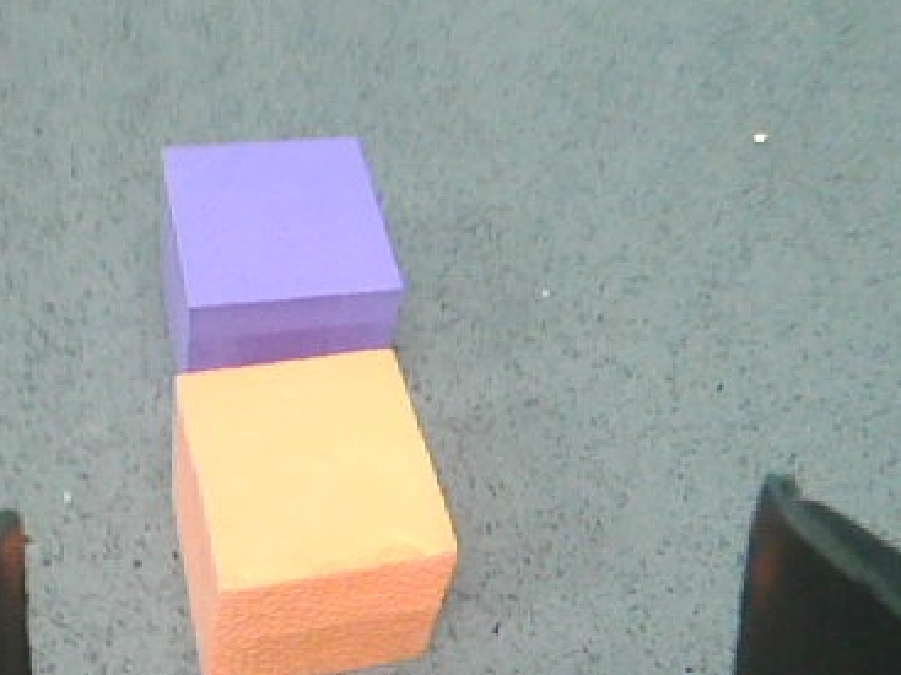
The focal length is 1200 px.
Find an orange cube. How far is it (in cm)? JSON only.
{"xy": [315, 528], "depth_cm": 28.3}
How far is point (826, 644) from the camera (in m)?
0.095
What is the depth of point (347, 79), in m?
0.476
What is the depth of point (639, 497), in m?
0.373
